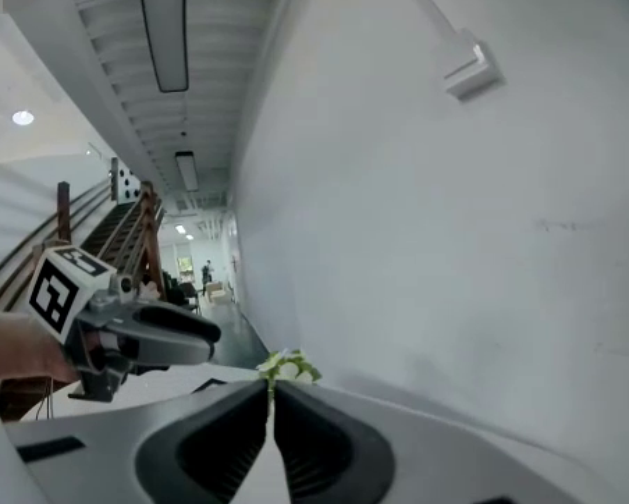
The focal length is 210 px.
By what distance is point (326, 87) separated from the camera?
0.636 m

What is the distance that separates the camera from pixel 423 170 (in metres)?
0.401

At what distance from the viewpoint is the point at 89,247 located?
2083 millimetres

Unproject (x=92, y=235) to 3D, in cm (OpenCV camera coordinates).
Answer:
(-353.9, -37.3, 228.3)

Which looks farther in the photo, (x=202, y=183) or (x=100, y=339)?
(x=202, y=183)

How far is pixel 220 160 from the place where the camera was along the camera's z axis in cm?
279.8

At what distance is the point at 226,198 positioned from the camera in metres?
4.055

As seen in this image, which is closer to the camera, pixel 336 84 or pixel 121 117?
pixel 336 84

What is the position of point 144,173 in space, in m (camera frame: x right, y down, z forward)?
(-2.120, -1.082, 2.096)

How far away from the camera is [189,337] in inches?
6.56

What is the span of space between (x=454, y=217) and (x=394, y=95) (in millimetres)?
301

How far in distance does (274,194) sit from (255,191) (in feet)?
1.756

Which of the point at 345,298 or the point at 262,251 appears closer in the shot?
the point at 345,298

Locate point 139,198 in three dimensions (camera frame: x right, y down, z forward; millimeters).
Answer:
(-2129, -735, 2053)

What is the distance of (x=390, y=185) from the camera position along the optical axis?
487 millimetres

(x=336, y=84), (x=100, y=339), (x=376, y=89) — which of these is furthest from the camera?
(x=336, y=84)

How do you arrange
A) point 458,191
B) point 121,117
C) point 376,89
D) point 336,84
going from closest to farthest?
1. point 458,191
2. point 376,89
3. point 336,84
4. point 121,117

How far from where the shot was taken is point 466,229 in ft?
1.110

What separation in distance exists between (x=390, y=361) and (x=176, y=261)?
561.8 cm

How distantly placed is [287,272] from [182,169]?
199.4 cm

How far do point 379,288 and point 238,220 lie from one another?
2476mm

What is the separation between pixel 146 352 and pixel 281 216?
3.605ft

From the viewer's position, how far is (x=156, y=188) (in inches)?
106.64
